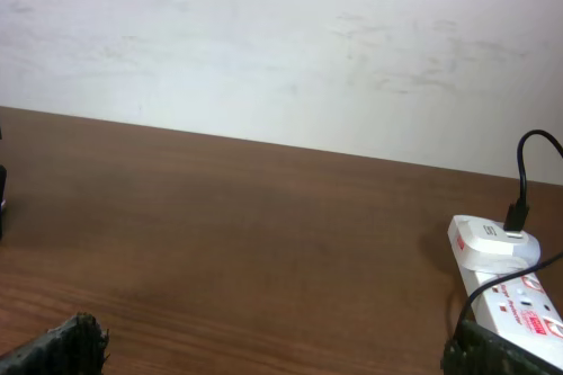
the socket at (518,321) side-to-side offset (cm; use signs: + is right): +19
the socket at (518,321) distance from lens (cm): 29
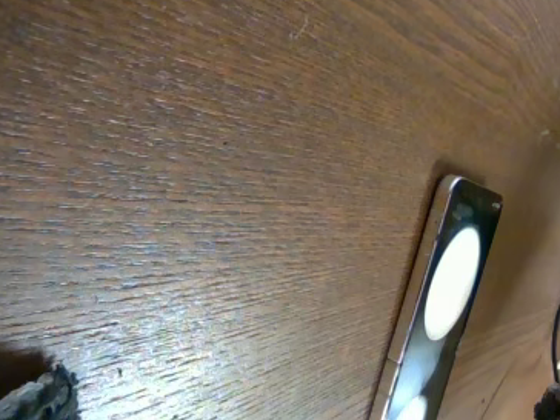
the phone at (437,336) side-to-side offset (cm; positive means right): +6
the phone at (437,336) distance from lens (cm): 24
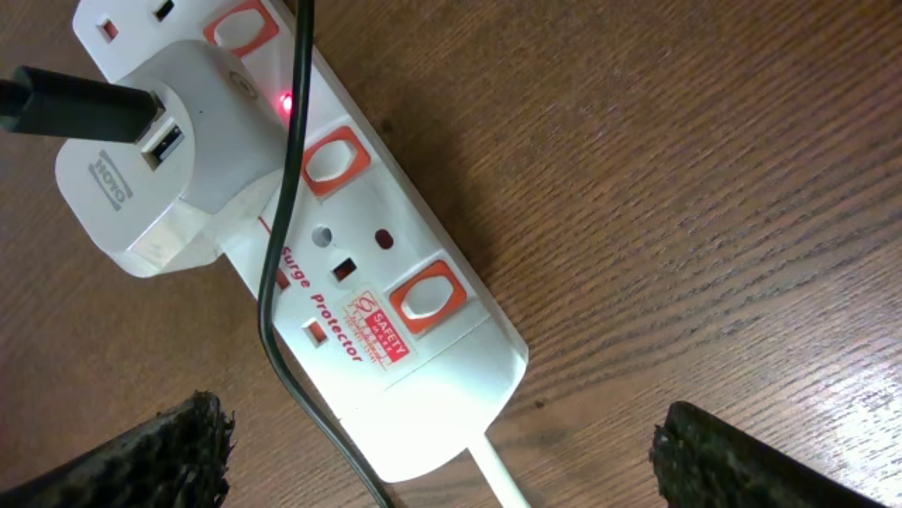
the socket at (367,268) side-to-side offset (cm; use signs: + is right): -3
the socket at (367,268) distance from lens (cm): 16
